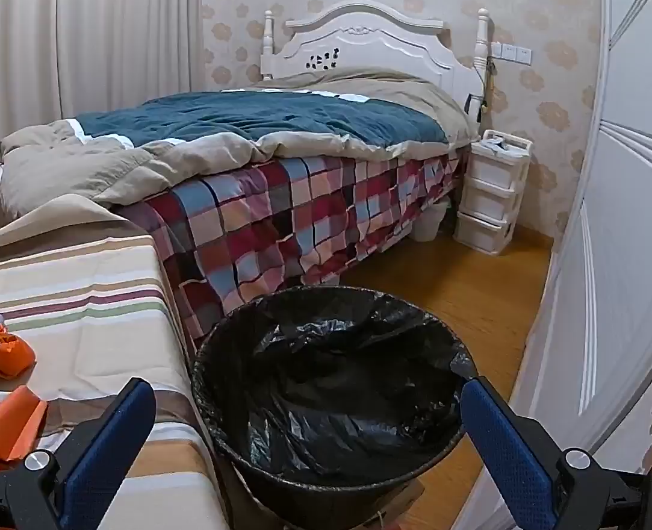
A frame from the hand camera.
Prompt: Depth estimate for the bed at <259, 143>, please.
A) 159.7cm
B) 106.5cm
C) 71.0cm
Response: C

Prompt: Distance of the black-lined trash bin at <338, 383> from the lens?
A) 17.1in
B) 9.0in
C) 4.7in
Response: A

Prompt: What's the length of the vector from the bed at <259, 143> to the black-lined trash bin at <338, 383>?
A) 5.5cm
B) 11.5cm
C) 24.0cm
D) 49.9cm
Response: D

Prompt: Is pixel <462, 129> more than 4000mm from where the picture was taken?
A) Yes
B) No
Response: B

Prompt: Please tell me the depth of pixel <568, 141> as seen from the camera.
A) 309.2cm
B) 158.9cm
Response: B

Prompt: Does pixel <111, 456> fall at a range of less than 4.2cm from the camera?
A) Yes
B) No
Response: B

